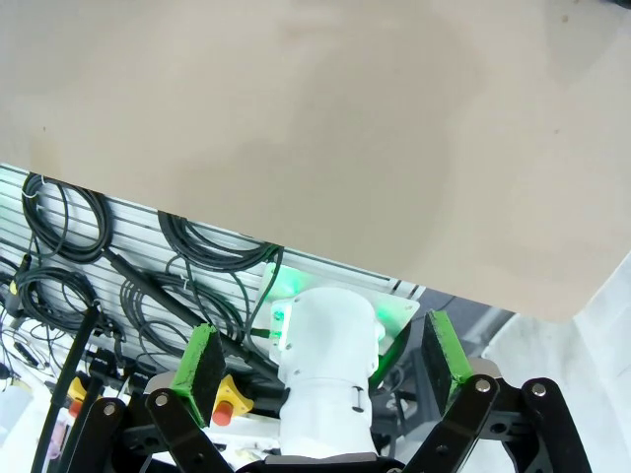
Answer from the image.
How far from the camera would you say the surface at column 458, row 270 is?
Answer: 290 mm
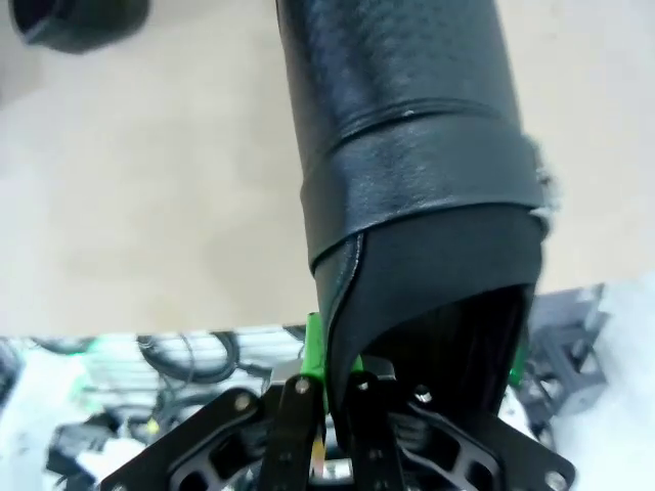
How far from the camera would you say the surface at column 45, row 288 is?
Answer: 387 mm
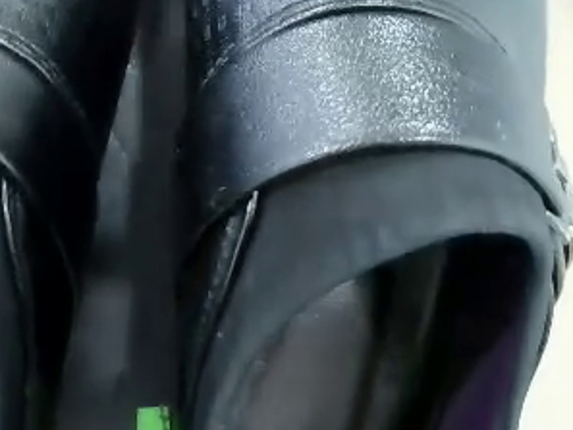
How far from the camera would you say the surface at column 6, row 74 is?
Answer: 119 mm
